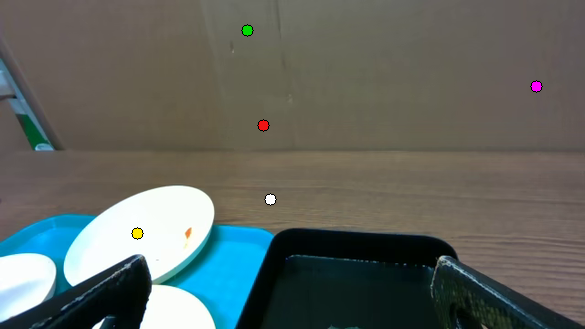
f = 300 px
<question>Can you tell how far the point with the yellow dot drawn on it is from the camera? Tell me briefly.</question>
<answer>Estimated at 415 millimetres.</answer>
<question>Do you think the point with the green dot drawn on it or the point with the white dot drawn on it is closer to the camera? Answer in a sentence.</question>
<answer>The point with the white dot drawn on it, it seems.</answer>
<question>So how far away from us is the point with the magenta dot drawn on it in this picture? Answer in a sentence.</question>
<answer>It's roughly 493 millimetres from the lens.</answer>
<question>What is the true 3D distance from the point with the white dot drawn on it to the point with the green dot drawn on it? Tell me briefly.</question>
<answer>Straight line: 325 millimetres.</answer>
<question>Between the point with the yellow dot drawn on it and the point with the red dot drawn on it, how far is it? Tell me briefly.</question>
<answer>Around 337 millimetres.</answer>
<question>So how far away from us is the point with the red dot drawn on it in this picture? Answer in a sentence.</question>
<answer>I'd say 653 millimetres.</answer>
